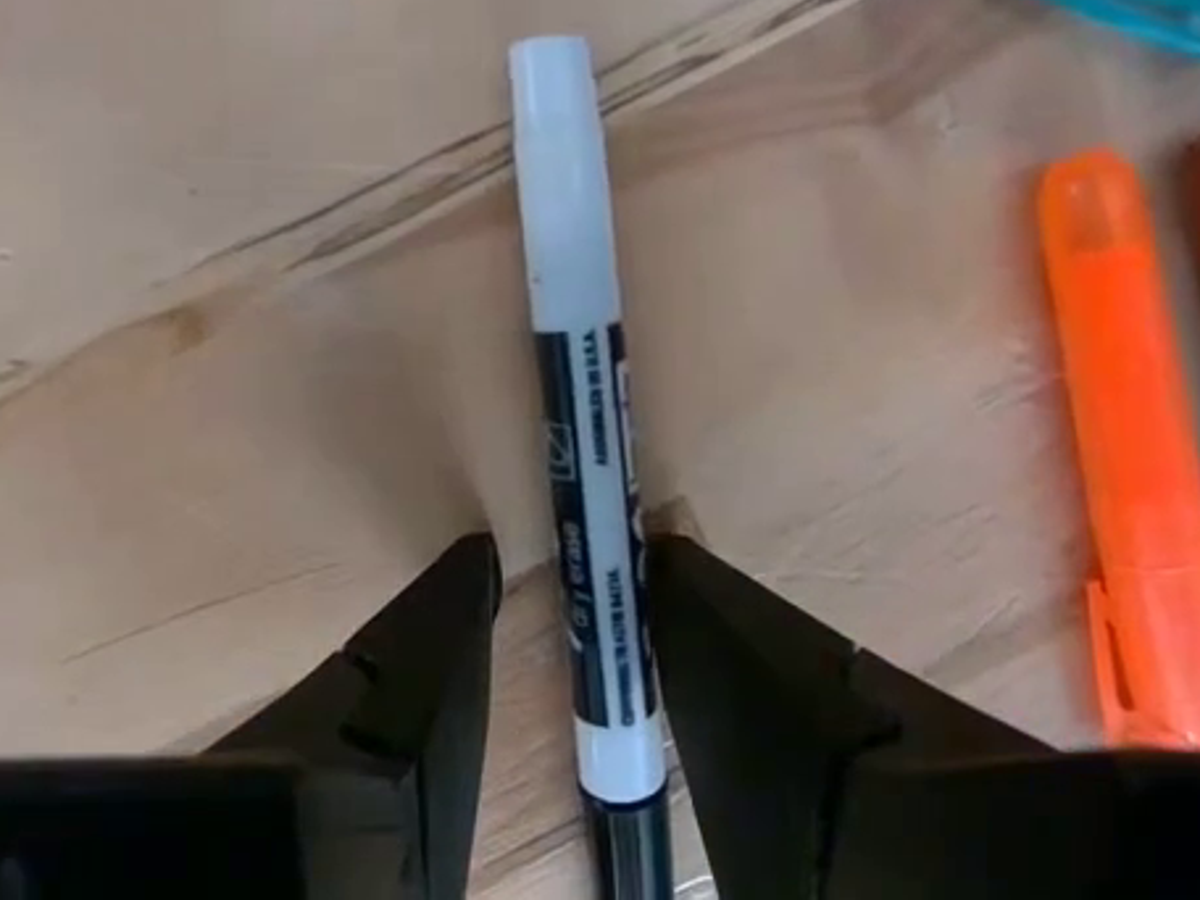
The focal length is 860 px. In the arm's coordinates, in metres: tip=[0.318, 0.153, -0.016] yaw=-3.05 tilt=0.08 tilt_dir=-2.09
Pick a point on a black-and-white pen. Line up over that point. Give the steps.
Black-and-white pen: pixel (572, 427)
Going straight down, the gripper lands at: (570, 575)
Error right in the picture ≈ -0.003 m
Error up in the picture ≈ 0.023 m
Picture right, in the arm's axes = (cos(yaw), sin(yaw)) = (cos(-3.05), sin(-3.05)) = (-0.996, -0.091)
Picture up, in the arm's axes = (-sin(yaw), cos(yaw)) = (0.091, -0.996)
Move = error right × picture right + error up × picture up = -0.003 × (-0.996, -0.091) + 0.023 × (0.091, -0.996) = (0.005, -0.023) m
Target = tip + move = (0.318, 0.153) + (0.005, -0.023) = (0.323, 0.130) m
Length of the move = √(0.005² + (-0.023)²) = 0.024 m
Lined up already (within 0.02 m)? 0.024 ≥ 0.02, so no
